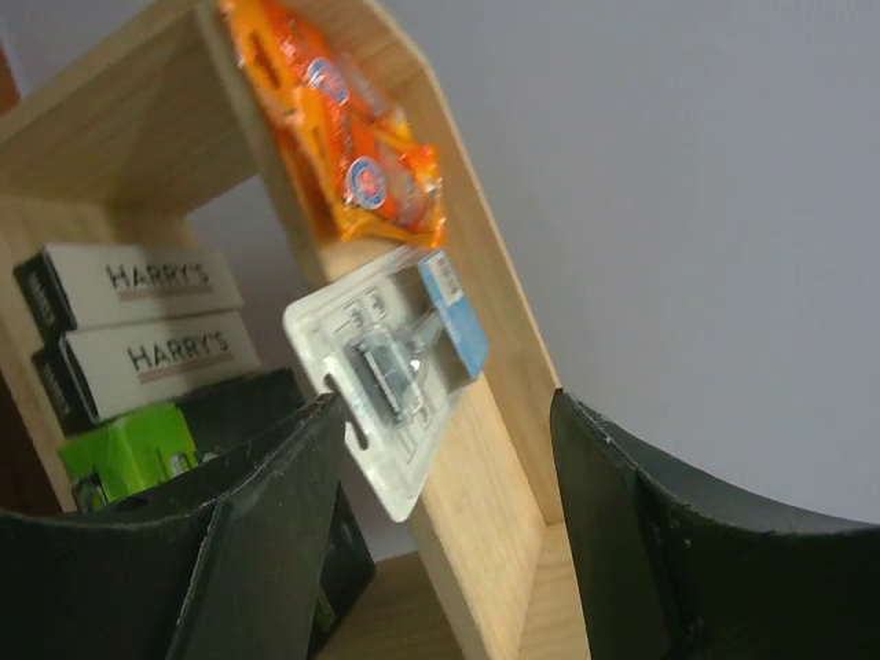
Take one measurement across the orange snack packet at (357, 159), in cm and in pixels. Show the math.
True size ≈ 18.6 cm
Opposite edges: (228, 25), (439, 244)
Size in pixels = √((439 - 228)² + (244 - 25)²) = 304 px
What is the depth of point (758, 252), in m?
0.436
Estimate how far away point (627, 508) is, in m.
0.079
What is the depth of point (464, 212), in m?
0.422
